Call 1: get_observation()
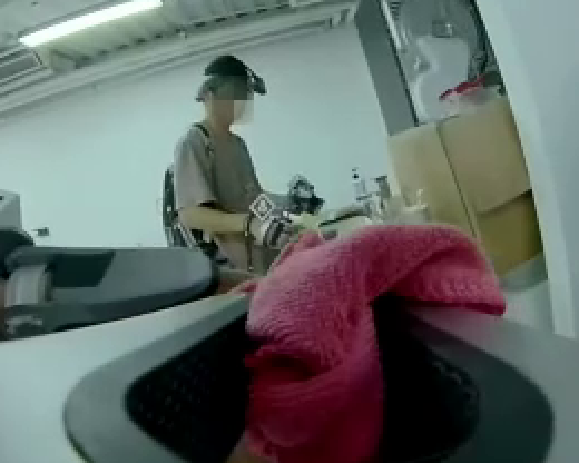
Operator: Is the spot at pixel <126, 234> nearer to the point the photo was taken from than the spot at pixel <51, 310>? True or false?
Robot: False.
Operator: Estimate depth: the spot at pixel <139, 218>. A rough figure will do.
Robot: 3.3 m.
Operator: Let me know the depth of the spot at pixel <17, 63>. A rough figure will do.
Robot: 2.5 m.
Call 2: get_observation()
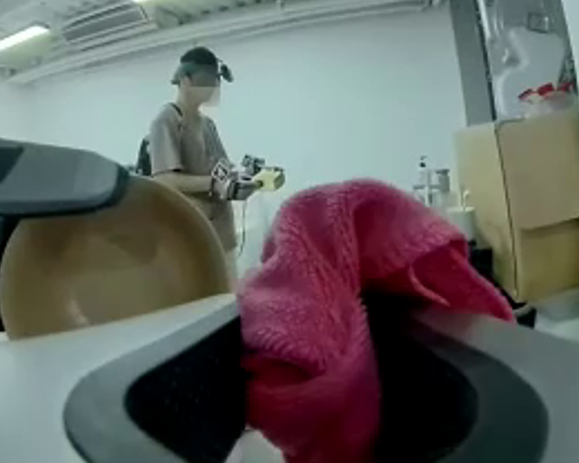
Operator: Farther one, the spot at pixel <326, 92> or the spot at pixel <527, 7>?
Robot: The spot at pixel <326, 92>.
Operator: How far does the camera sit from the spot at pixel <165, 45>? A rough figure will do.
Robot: 3.3 m.
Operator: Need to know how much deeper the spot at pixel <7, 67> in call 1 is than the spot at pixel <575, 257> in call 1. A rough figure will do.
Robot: 1.8 m.
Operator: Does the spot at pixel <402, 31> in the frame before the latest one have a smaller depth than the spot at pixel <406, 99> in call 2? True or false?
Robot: True.
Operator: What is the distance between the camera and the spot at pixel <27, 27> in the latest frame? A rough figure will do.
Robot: 2.5 m.
